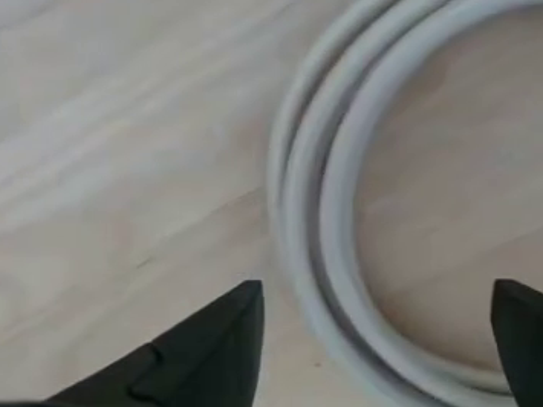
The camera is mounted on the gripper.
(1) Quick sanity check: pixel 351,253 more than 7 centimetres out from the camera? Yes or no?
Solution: yes
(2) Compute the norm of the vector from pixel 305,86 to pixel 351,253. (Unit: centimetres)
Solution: roughly 4.7 centimetres
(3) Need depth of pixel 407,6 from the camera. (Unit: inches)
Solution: Close to 4.6 inches.
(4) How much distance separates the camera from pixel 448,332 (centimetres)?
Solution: It's about 14.3 centimetres away.
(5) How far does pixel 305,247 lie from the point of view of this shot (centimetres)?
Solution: That's 13.7 centimetres.
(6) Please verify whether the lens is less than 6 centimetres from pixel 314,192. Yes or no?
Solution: no
